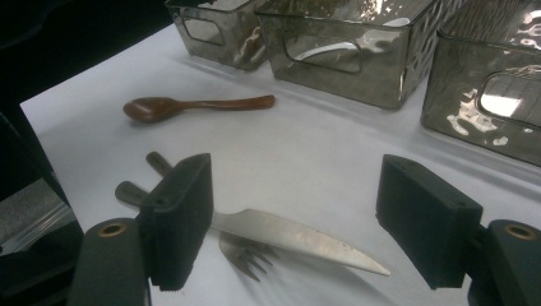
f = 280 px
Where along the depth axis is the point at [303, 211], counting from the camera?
20.0 cm.
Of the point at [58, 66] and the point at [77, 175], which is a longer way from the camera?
The point at [58, 66].
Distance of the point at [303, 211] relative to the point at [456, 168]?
11.1 cm.
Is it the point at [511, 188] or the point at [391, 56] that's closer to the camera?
The point at [511, 188].
